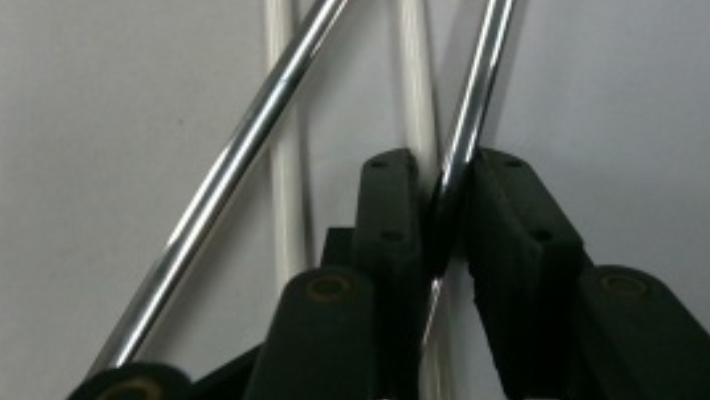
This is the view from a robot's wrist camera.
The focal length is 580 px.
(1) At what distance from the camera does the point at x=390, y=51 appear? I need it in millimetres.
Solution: around 108 millimetres
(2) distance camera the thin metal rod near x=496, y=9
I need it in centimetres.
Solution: around 10.3 centimetres
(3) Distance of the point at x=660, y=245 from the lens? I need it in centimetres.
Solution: around 10.7 centimetres
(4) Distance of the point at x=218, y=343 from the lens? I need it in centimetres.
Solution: around 12.3 centimetres
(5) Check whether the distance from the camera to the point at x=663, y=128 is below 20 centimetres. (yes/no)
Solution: yes
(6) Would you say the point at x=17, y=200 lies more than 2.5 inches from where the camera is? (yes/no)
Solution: yes
